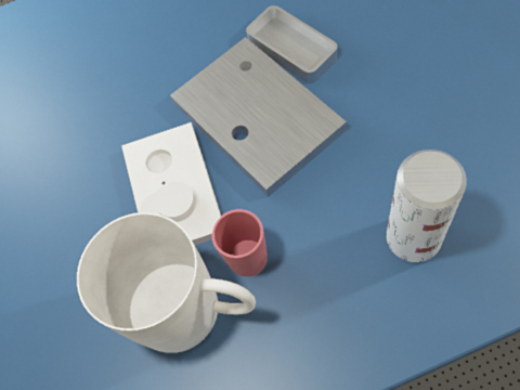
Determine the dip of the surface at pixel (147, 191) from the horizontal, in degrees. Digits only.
0
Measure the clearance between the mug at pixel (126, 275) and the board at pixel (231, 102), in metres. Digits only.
0.104
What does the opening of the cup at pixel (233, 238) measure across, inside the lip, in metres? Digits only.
0.043
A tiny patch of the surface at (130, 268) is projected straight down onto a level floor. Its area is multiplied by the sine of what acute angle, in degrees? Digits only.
4
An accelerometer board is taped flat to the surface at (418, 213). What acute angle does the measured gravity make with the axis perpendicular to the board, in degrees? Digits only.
90
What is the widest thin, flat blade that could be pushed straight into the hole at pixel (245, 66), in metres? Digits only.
0.014
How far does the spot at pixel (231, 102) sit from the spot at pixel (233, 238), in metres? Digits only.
0.162
